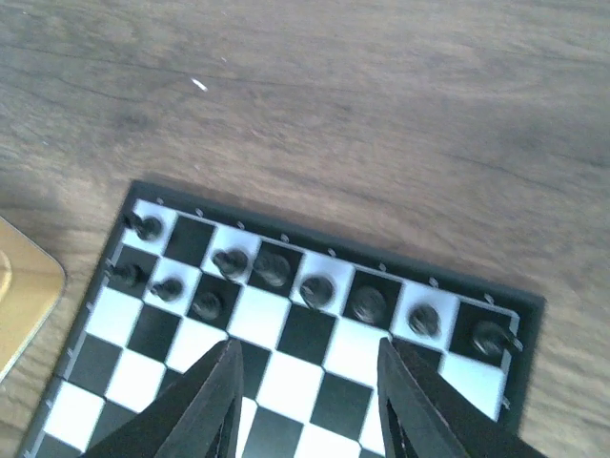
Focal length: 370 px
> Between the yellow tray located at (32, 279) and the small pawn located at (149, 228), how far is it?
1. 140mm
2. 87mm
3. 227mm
2
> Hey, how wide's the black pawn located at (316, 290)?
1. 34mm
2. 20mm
2
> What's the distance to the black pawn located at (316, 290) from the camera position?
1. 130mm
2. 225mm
2
